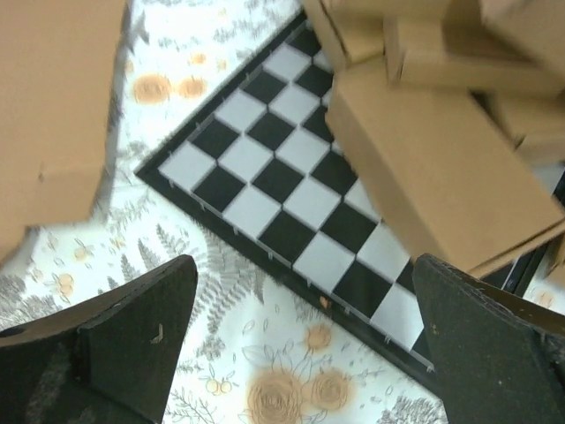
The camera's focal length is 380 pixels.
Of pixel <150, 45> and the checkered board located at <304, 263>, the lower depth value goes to the checkered board located at <304, 263>.
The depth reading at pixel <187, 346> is 12 inches.
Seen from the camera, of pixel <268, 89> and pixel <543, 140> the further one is pixel <268, 89>.
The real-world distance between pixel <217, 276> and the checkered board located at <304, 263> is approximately 3 inches.
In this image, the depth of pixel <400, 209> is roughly 11 inches.
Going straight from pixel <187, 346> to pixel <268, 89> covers 9 inches.
